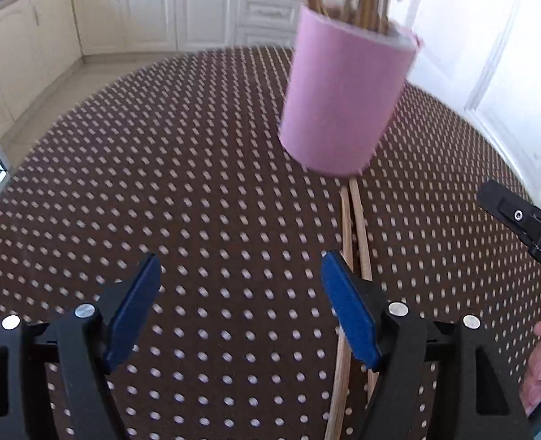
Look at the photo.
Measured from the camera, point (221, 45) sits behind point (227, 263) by 133.7 centimeters.
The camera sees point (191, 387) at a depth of 11.5 centimeters.
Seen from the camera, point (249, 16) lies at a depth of 132.9 centimeters.
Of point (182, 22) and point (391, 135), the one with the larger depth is point (182, 22).
